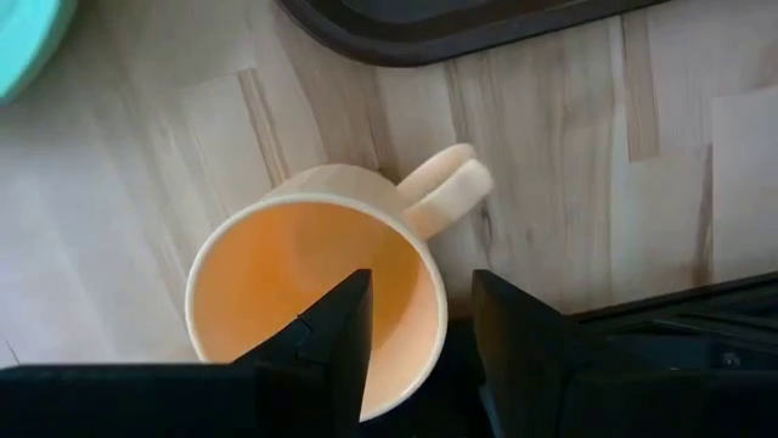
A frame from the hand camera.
<question>How far must I push the gripper forward so the fingertips line up with the orange mug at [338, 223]?
A) 4 in
B) 6 in
C) 9 in
D) 3 in</question>
<answer>A) 4 in</answer>
<question>How should I move — left/right, up/down — so the gripper aims at the cream handle?
A) 0 in to the right, then 1 in down
B) 0 in to the right, then 1 in up</question>
<answer>B) 0 in to the right, then 1 in up</answer>
<question>I need to center on the orange mug. Shift left or right?
A) left
B) right</question>
<answer>A) left</answer>
<question>What's the camera depth reading for the cream handle?
A) 3 in
B) 5 in</question>
<answer>B) 5 in</answer>
